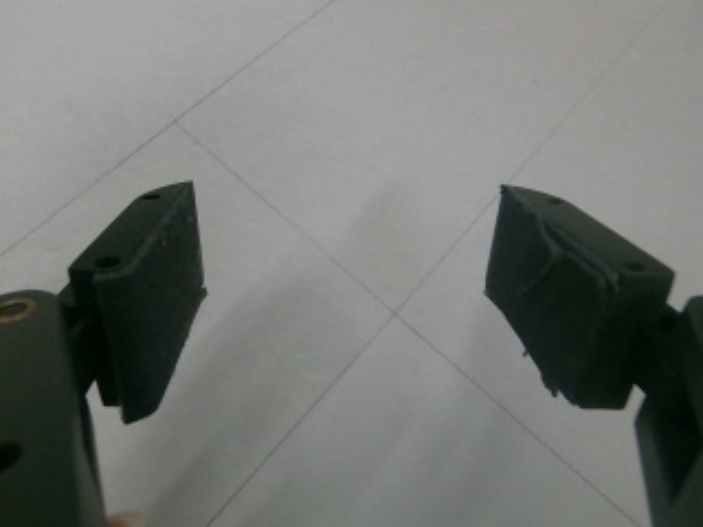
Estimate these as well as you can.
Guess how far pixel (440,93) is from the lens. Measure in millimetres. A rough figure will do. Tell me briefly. Pixel (440,93) sits about 163 millimetres away.
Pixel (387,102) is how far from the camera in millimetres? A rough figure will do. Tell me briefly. That's 159 millimetres.
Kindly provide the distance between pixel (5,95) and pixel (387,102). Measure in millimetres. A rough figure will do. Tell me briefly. Close to 123 millimetres.
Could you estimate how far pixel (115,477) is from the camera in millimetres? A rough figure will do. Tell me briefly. Estimated at 109 millimetres.
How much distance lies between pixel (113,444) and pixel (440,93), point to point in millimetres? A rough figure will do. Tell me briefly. approx 144 millimetres
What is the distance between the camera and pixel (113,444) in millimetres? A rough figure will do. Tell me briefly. Approximately 111 millimetres.
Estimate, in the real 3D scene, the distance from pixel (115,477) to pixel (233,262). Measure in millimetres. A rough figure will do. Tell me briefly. About 61 millimetres apart.
